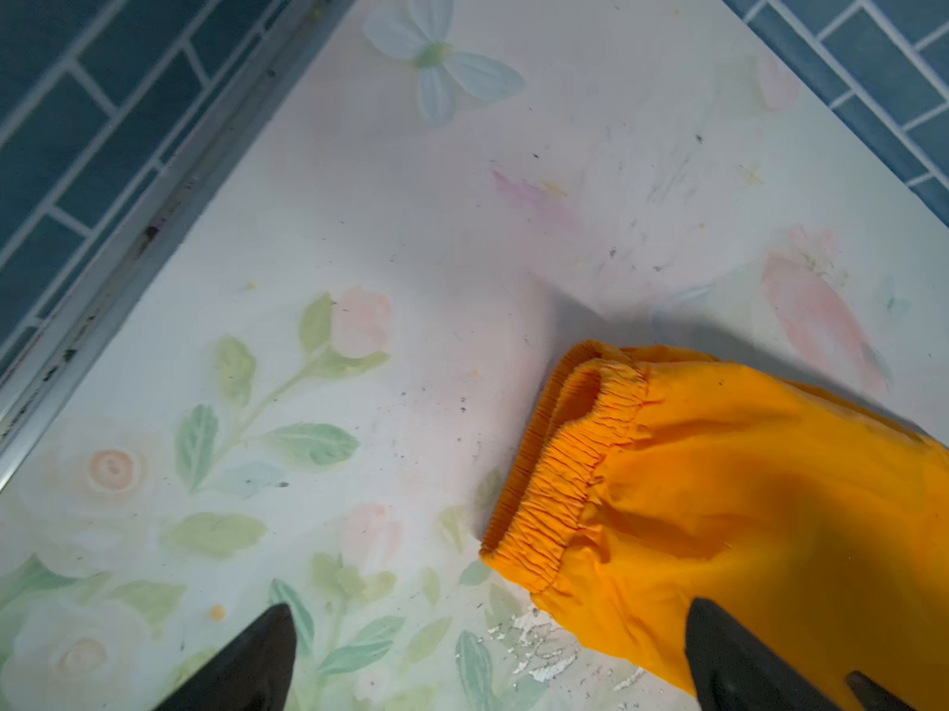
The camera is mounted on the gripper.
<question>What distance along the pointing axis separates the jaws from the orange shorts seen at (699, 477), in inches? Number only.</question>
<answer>6.1</answer>
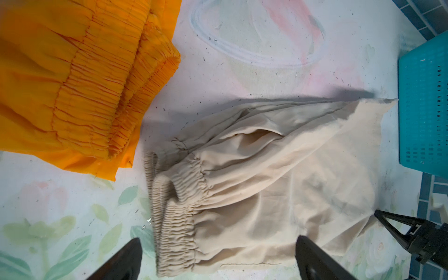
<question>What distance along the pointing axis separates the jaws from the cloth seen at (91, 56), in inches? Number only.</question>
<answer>3.8</answer>
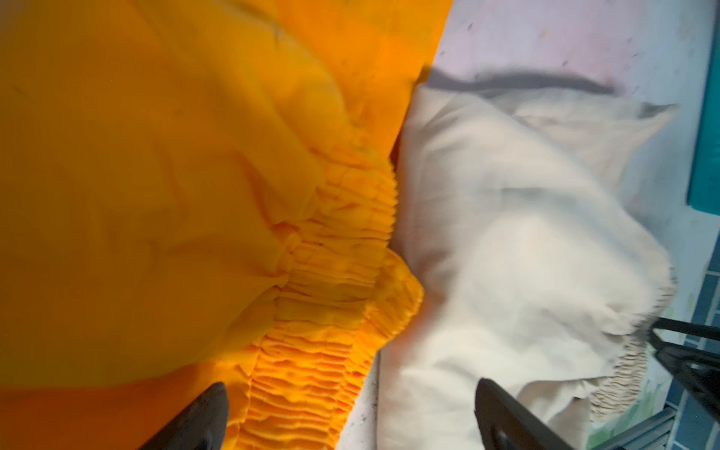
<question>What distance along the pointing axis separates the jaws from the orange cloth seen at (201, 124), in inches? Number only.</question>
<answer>1.8</answer>
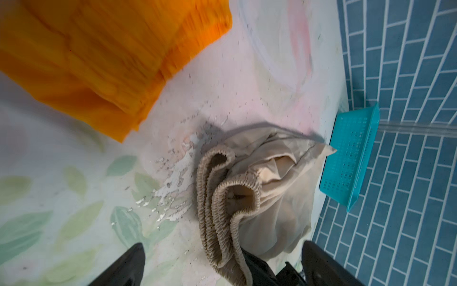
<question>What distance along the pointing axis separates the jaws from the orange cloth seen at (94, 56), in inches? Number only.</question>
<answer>1.6</answer>
